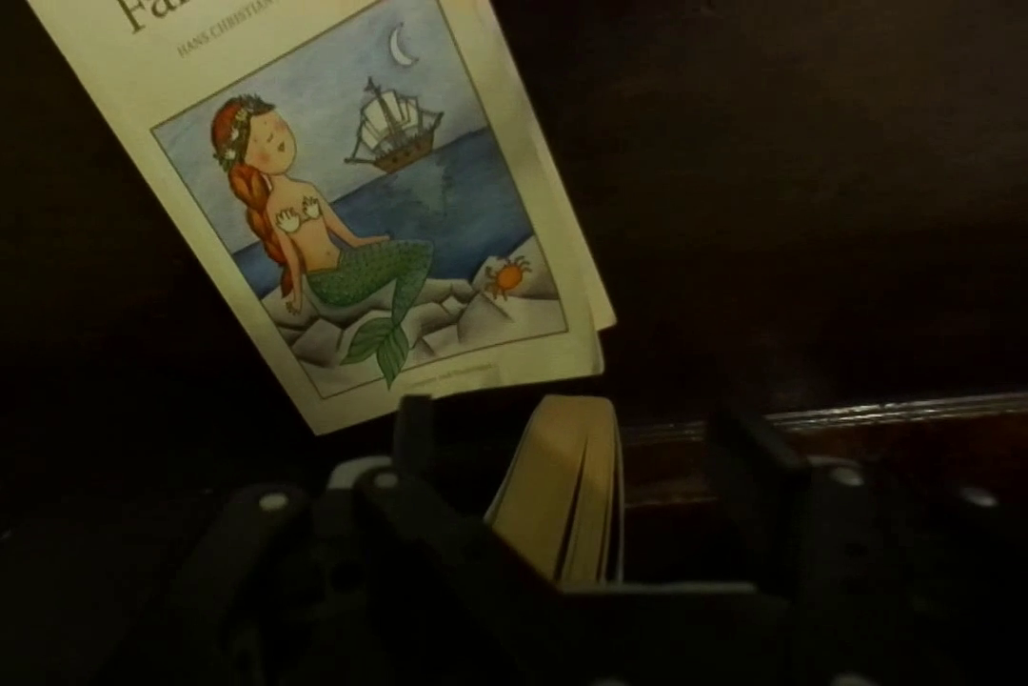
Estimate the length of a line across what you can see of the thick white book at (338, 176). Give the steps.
True size: about 12.8 cm
Edge pixels: (185, 238), (528, 100)
Size in the image = sqrt((528 - 185)^2 + (238 - 100)^2) = 370 px
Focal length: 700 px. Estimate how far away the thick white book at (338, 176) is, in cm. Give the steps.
Distance from the camera = focal length * true size / size in the image = 700 * 12.8 / 370 = 24.2 cm
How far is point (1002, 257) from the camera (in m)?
0.25
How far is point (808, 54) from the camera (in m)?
0.23
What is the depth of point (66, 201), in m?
0.26
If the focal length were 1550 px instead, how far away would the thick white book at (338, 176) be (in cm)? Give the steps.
Distance from the camera = focal length * true size / size in the image = 1550 * 12.8 / 370 = 53.6 cm
